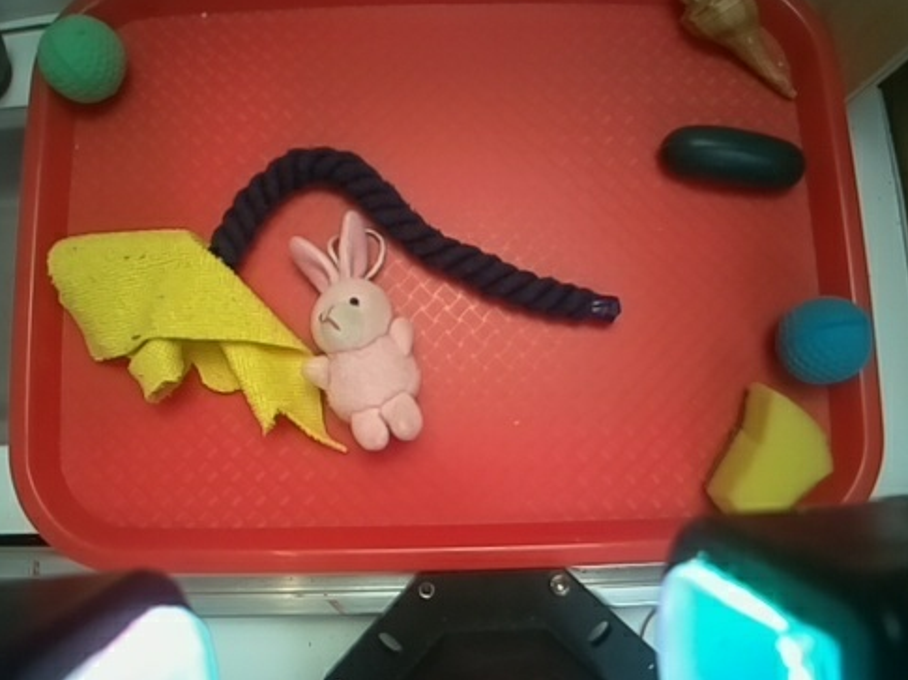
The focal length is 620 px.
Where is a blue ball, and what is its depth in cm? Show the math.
Pixel: (826, 340)
Opposite edges: (776, 341), (871, 341)
Apparent size = 871 − 776 = 95 px
Real size ≈ 4.1 cm
Depth = focal length × real size ÷ apparent size = 620 × 4.1 ÷ 95 = 26.8 cm
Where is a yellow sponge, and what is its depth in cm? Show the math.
Pixel: (770, 452)
Opposite edges: (729, 442), (818, 481)
Apparent size = √((818 − 729)² + (481 − 442)²) = 97 px
Real size ≈ 4.3 cm
Depth = focal length × real size ÷ apparent size = 620 × 4.3 ÷ 97 = 27.5 cm
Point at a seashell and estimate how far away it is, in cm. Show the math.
Pixel: (732, 23)
Opposite edges: (727, 49), (757, 4)
Apparent size = √((757 − 727)² + (49 − 4)²) = 54 px
Real size ≈ 2.9 cm
Depth = focal length × real size ÷ apparent size = 620 × 2.9 ÷ 54 = 33.3 cm
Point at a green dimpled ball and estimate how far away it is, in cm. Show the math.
Pixel: (83, 59)
Opposite edges: (50, 26), (116, 92)
Apparent size = √((116 − 50)² + (92 − 26)²) = 93 px
Real size ≈ 4.5 cm
Depth = focal length × real size ÷ apparent size = 620 × 4.5 ÷ 93 = 30.0 cm
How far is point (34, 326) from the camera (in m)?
0.297
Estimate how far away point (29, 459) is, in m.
0.289
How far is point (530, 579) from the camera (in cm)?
27.7
